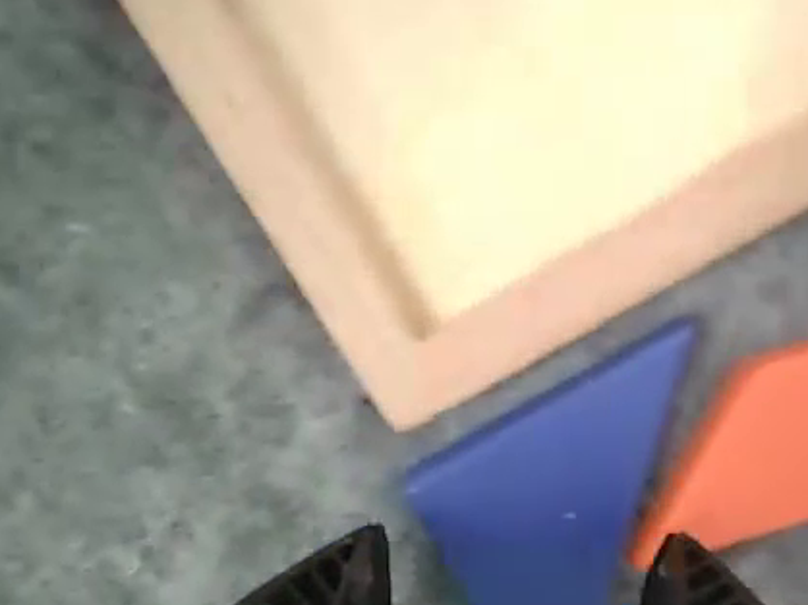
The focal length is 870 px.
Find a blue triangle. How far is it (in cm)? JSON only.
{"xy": [563, 515], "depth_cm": 12.8}
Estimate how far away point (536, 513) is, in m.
0.128
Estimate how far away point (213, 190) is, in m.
0.121
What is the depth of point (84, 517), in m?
0.133
